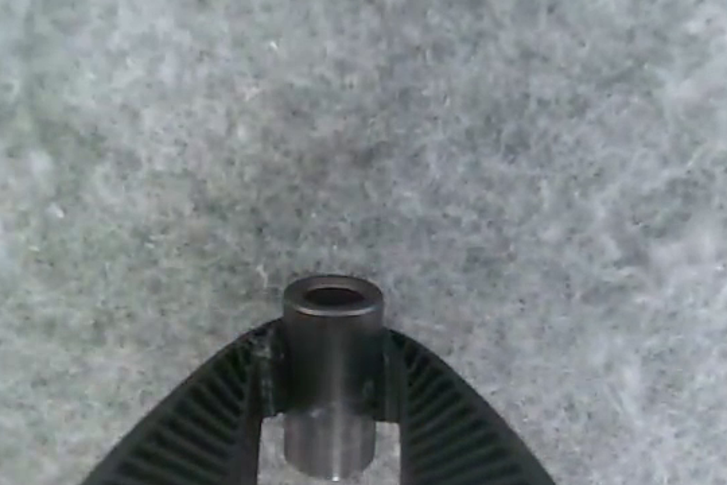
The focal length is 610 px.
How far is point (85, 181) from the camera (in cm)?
12.3
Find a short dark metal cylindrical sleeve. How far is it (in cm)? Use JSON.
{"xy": [334, 313], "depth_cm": 10.8}
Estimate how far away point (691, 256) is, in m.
0.125
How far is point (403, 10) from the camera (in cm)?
11.5
